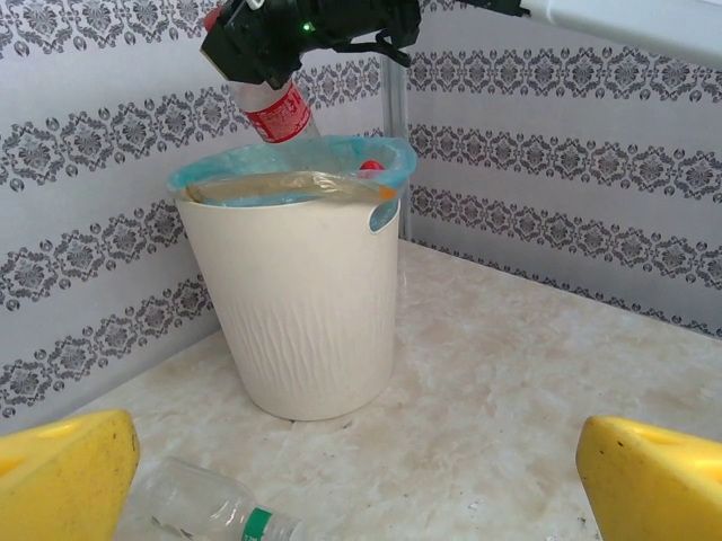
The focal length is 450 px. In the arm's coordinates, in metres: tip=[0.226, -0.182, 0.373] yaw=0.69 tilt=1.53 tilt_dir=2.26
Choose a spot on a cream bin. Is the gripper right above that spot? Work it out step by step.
Cream bin: at (305, 304)
Going straight down, the gripper lands: below the picture
Error right in the picture ~ -0.066 m
Error up in the picture ~ 0.323 m
Picture right, in the arm's axes = (cos(yaw), sin(yaw)) = (cos(0.69), sin(0.69)) = (0.771, 0.637)
Picture up, in the arm's axes = (-sin(yaw), cos(yaw)) = (-0.637, 0.771)
Move = error right * picture right + error up * picture up = -0.066 * (0.771, 0.637) + 0.323 * (-0.637, 0.771) = (-0.257, 0.207) m
Goal = tip + move = (0.226, -0.182) + (-0.257, 0.207) = (-0.031, 0.025) m
Distance to move = sqrt((-0.257)**2 + 0.207**2) = 0.330 m
Lined up (within 0.02 m)? 0.330 >= 0.02, so no
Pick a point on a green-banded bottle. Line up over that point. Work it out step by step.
Green-banded bottle: at (203, 508)
Going straight down, the gripper lands: below the picture
Error right in the picture ~ -0.175 m
Error up in the picture ~ 0.203 m
Picture right, in the arm's axes = (cos(yaw), sin(yaw)) = (cos(0.69), sin(0.69)) = (0.771, 0.637)
Picture up, in the arm's axes = (-sin(yaw), cos(yaw)) = (-0.637, 0.771)
Move = error right * picture right + error up * picture up = -0.175 * (0.771, 0.637) + 0.203 * (-0.637, 0.771) = (-0.264, 0.045) m
Goal = tip + move = (0.226, -0.182) + (-0.264, 0.045) = (-0.038, -0.137) m
Distance to move = sqrt((-0.264)**2 + 0.045**2) = 0.268 m
Lined up already (within 0.02 m)? 0.268 >= 0.02, so no
